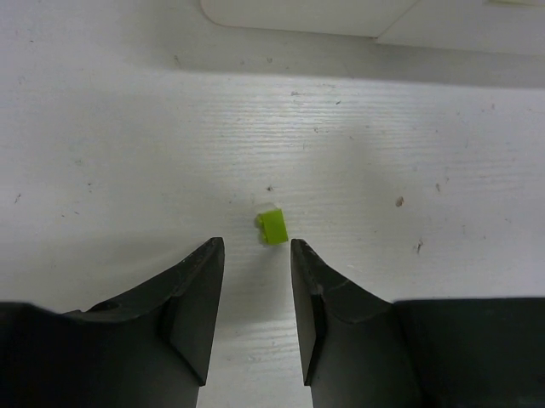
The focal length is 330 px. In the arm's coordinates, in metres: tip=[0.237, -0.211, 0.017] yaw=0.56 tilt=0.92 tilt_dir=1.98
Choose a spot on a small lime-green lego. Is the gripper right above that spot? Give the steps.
Small lime-green lego: pixel (271, 223)
Where the gripper would land: (257, 242)
Error right in the picture ≈ 0.006 m
Error up in the picture ≈ 0.011 m
Picture right, in the arm's axes = (cos(yaw), sin(yaw)) = (cos(0.56), sin(0.56)) = (0.847, 0.531)
Picture up, in the arm's axes = (-sin(yaw), cos(yaw)) = (-0.531, 0.847)
Move = error right × picture right + error up × picture up = 0.006 × (0.847, 0.531) + 0.011 × (-0.531, 0.847) = (-0.001, 0.013) m
Goal = tip + move = (0.237, -0.211) + (-0.001, 0.013) = (0.236, -0.198) m
Length of the move = √((-0.001)² + 0.013²) = 0.013 m
Lined up (within 0.02 m)? 0.013 < 0.02, so yes
